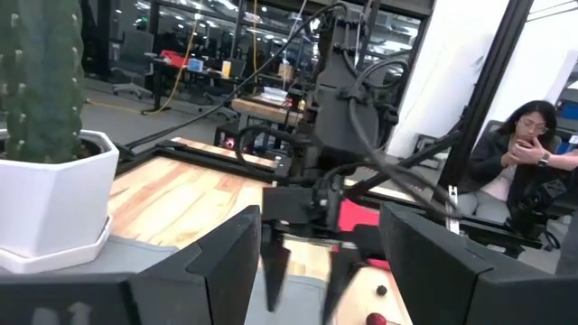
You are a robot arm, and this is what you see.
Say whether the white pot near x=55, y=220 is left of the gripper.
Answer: yep
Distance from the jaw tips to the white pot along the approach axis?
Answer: 17.8 centimetres
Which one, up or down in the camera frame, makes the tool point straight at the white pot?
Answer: down
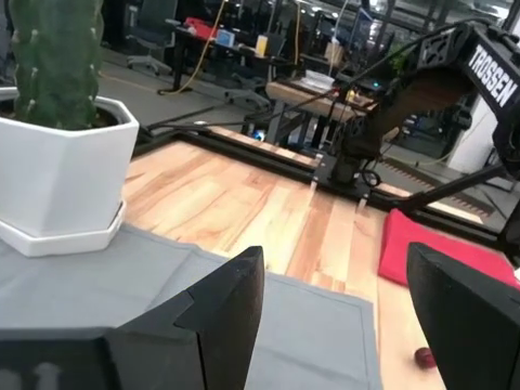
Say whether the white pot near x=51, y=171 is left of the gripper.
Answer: yep
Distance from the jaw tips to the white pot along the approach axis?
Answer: 20.0 centimetres
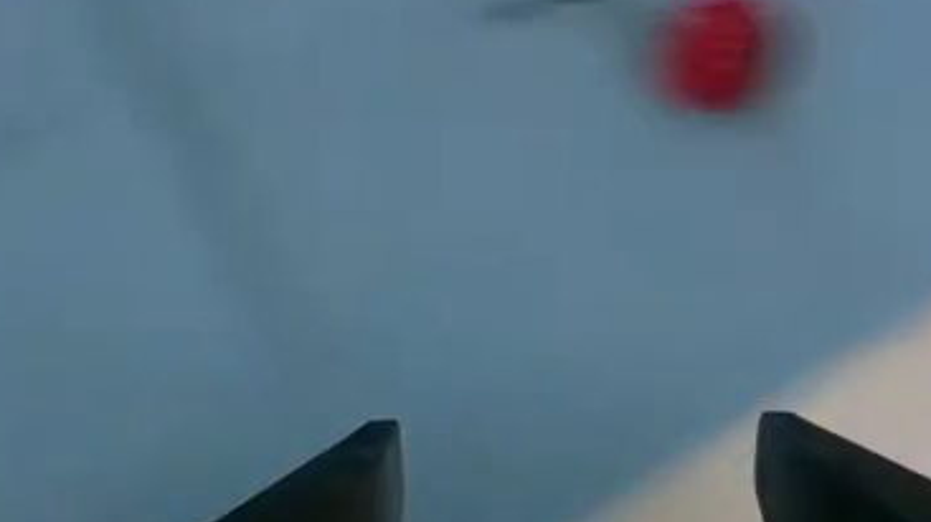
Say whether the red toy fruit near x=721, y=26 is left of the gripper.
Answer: nope
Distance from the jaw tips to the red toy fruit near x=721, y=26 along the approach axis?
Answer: 7.9 centimetres
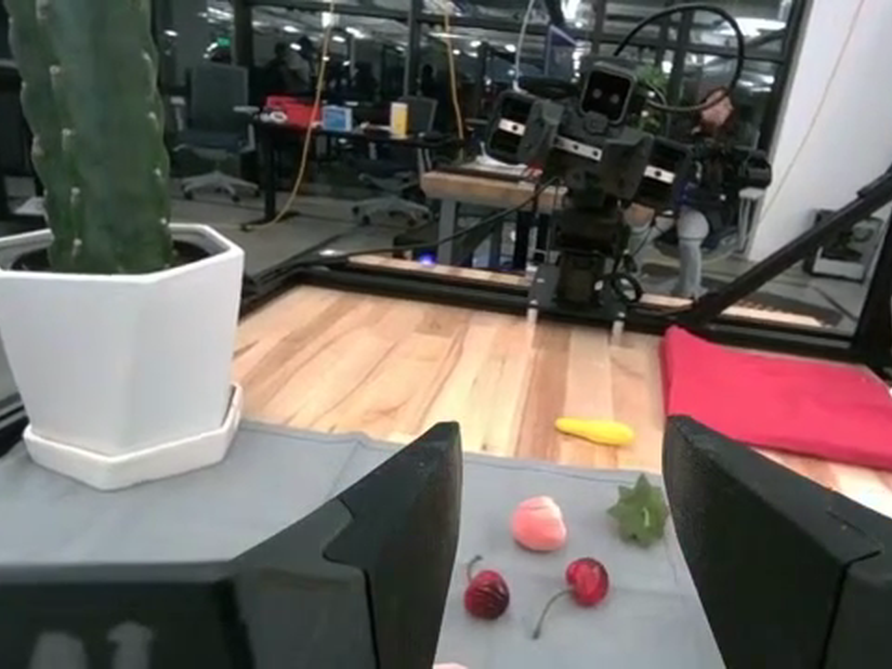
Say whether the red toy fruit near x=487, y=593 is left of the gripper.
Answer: yep
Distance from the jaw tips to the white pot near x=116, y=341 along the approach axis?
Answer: 21.4 centimetres
